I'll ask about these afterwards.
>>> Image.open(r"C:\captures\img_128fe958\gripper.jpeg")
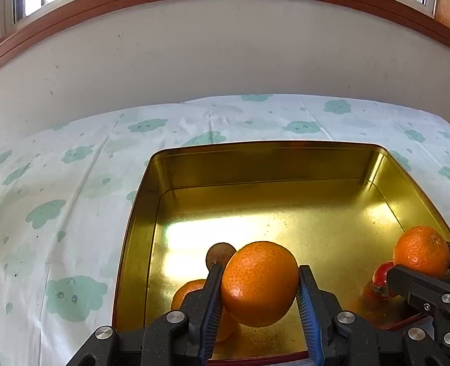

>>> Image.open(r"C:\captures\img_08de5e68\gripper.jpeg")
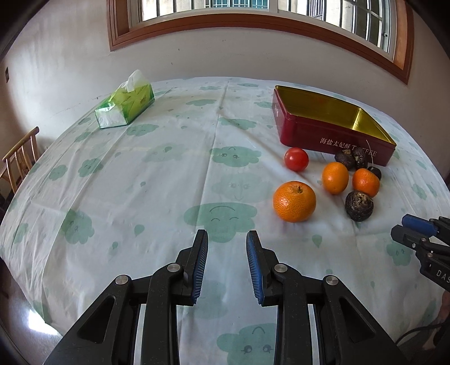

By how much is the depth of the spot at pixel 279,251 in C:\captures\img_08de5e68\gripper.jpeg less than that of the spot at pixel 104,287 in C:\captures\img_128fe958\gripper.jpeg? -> 0.026 m.
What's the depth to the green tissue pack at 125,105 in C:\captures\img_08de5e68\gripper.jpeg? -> 0.280 m.
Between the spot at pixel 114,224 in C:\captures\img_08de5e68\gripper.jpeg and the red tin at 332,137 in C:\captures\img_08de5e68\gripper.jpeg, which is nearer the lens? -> The spot at pixel 114,224 in C:\captures\img_08de5e68\gripper.jpeg.
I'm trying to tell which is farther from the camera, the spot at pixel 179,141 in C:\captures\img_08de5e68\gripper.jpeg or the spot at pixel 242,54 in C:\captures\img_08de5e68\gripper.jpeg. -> The spot at pixel 242,54 in C:\captures\img_08de5e68\gripper.jpeg.
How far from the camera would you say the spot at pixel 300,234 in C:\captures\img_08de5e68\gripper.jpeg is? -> 0.150 m.
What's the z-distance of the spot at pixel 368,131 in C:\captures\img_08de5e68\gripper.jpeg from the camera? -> 0.282 m.
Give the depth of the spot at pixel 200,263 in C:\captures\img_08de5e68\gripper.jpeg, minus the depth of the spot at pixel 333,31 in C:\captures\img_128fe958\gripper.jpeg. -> -0.371 m.
